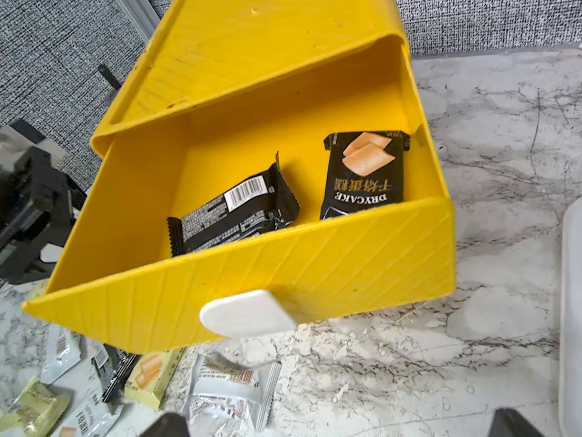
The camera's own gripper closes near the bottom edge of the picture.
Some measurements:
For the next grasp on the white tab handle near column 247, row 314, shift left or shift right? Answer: left
